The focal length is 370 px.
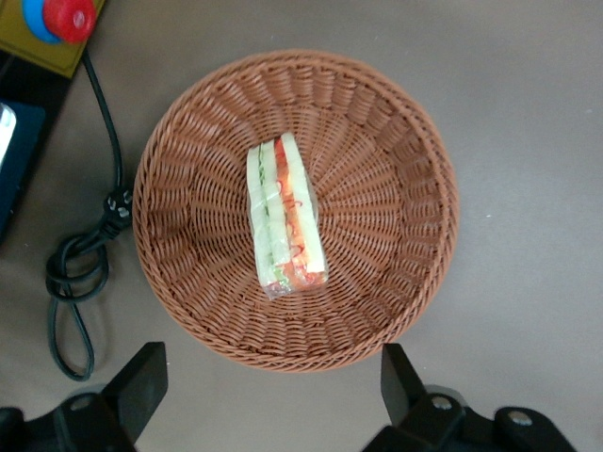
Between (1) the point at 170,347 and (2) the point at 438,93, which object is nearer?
(2) the point at 438,93

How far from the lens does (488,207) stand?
15.05 inches

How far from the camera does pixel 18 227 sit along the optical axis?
1.279 ft

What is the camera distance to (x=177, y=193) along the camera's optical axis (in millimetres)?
356

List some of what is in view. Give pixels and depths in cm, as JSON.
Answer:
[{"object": "basket", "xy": [396, 273], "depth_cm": 36.8}, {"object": "sandwich", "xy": [285, 218], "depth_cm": 28.4}]

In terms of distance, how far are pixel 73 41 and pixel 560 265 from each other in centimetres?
51.3

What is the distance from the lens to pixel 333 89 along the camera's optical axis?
0.331m

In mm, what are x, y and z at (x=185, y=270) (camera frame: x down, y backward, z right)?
(40, -364, -118)

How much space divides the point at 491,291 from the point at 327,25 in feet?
1.067

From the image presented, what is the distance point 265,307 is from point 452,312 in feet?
0.671

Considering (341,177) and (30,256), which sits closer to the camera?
(341,177)

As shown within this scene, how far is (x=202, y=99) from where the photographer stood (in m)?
0.315

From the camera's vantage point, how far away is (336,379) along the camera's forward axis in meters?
0.412

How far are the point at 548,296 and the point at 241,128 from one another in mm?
372

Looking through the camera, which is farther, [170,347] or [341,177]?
[170,347]

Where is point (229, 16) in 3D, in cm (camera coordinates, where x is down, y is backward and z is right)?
(-21.2, -35.8, -7.4)

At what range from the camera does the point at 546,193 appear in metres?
0.379

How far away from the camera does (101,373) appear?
41.4 centimetres
